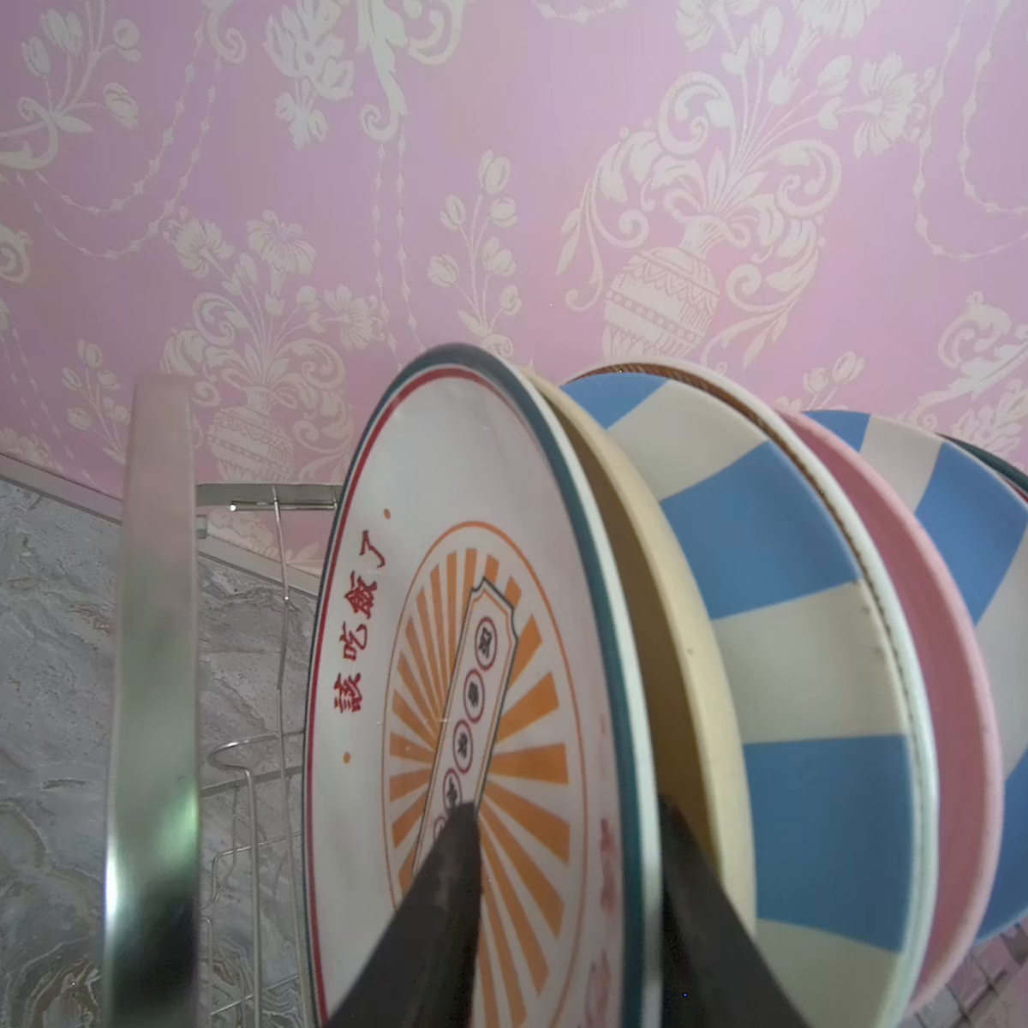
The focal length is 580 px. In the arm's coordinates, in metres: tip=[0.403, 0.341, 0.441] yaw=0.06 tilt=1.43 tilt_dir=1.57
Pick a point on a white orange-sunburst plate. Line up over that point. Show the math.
White orange-sunburst plate: at (444, 622)
Spot straight below the gripper: (559, 833)
Gap right in the image ≈ -0.021 m
Gap up in the image ≈ 0.072 m
Image right, in the arm's axes = (cos(yaw), sin(yaw)) = (cos(0.06), sin(0.06)) = (0.998, 0.060)
Image up, in the arm's axes = (-sin(yaw), cos(yaw)) = (-0.060, 0.998)
Move = gap right × image right + gap up × image up = -0.021 × (0.998, 0.060) + 0.072 × (-0.060, 0.998) = (-0.025, 0.071) m
Target = tip + move = (0.403, 0.341) + (-0.025, 0.071) = (0.378, 0.412) m
Distance to move = √((-0.025)² + 0.071²) = 0.075 m
Lined up already (within 0.02 m)? 0.075 ≥ 0.02, so no
